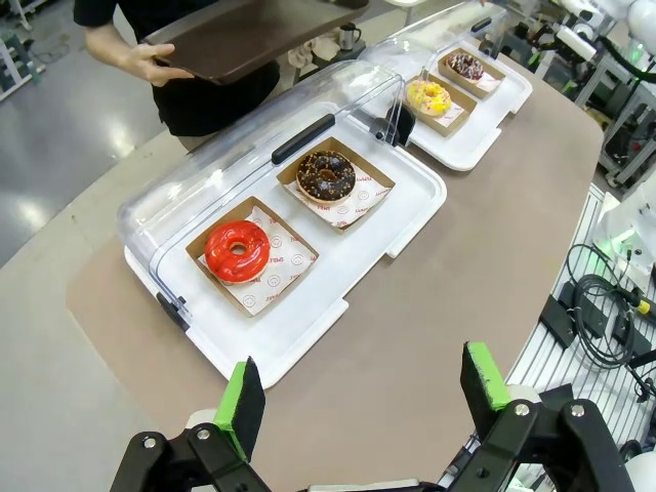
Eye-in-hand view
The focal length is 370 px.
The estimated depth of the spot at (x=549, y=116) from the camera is 776 mm.
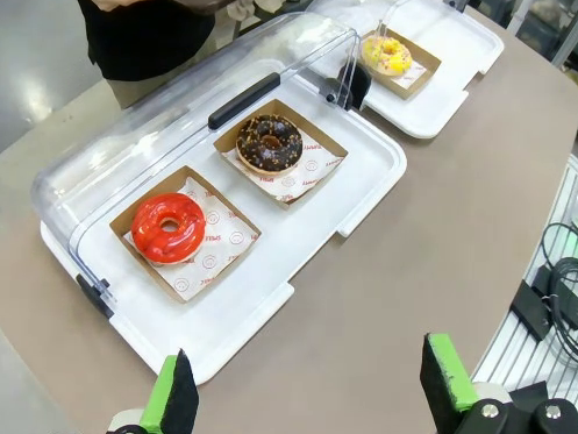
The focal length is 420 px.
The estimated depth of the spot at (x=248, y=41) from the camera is 468 mm.
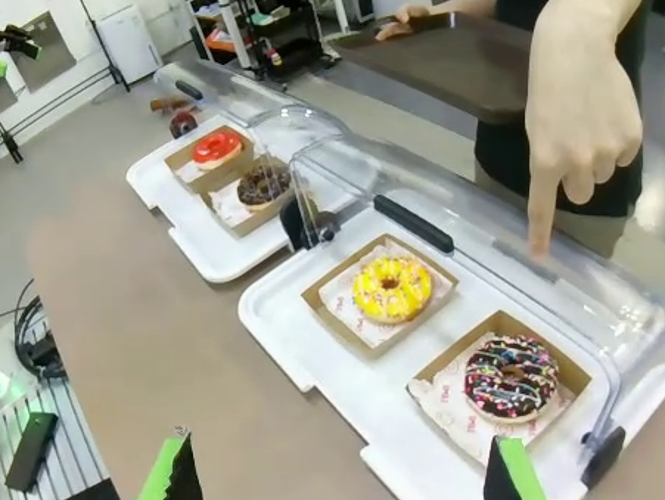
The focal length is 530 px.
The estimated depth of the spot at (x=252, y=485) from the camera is 512 mm.
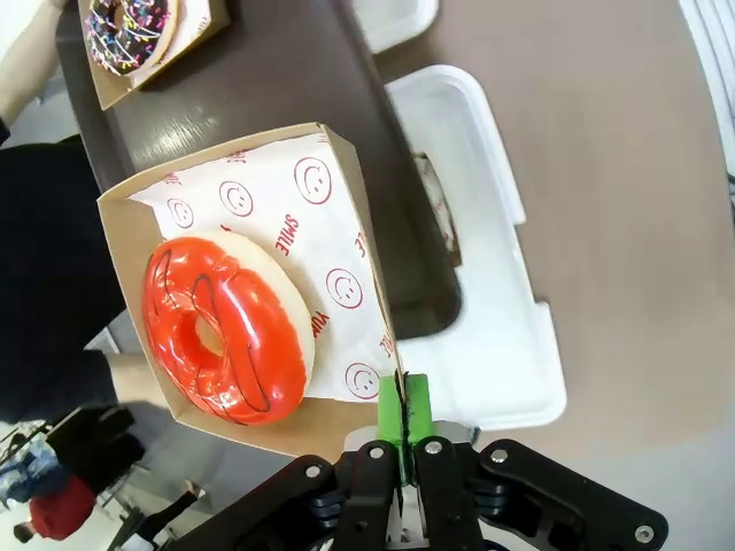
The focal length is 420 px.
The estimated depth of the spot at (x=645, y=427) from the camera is 477 mm.
